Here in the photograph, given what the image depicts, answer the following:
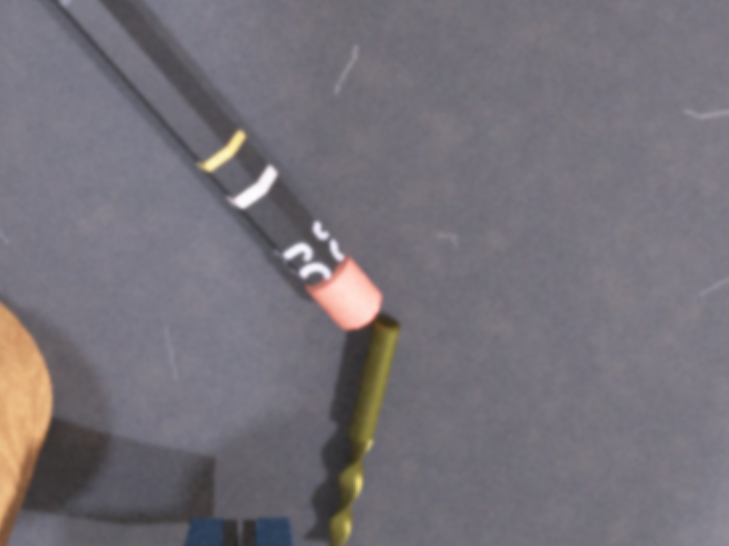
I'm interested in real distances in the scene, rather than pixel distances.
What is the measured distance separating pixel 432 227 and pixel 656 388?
52mm

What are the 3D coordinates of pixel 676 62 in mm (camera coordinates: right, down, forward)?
(44, -30, 136)

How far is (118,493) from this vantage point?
17.3cm

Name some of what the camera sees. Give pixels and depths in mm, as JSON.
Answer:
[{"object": "pencil", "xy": [128, 44], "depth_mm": 122}]

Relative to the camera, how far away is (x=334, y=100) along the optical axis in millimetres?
136

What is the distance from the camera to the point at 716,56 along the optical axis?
0.136m

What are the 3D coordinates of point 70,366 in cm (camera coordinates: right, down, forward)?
(-5.0, 1.6, 15.7)

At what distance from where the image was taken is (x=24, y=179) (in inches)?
5.47

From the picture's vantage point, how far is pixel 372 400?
15.9 centimetres

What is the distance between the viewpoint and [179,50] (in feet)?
0.428

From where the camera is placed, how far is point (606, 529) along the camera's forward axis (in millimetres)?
184

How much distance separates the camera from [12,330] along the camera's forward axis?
0.148 m
